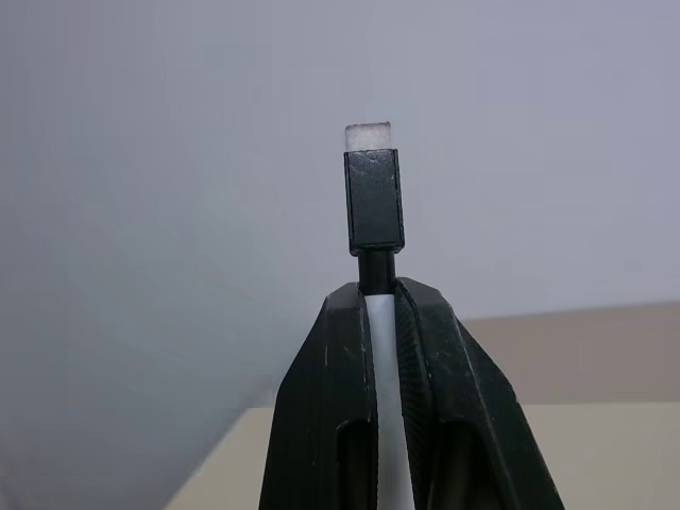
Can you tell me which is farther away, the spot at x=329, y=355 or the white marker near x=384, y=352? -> I think the white marker near x=384, y=352.
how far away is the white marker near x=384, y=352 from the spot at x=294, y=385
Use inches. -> roughly 1.2 in
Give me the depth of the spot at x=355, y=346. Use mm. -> The depth is 70 mm.
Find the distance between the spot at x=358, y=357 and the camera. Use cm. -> Its depth is about 6.7 cm.
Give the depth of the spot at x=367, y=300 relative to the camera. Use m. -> Depth: 0.096 m.
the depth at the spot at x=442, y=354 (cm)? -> That's 6.7 cm.
